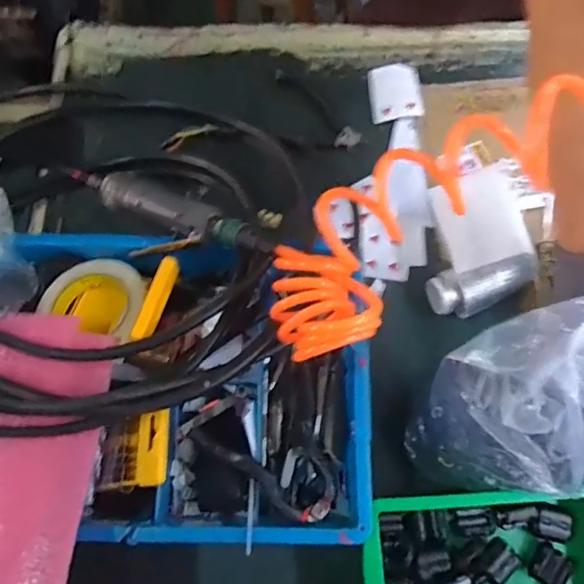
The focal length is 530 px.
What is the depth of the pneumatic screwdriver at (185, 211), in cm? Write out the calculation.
Opposite edges: (73, 172), (271, 250)
Real size across the line of sight ~ 21.0 cm
Apparent size = sqrt((271 - 73)**2 + (250 - 172)**2) = 213 px
Depth = focal length * real size / apparent size = 530 * 21.0 / 213 = 52.3 cm
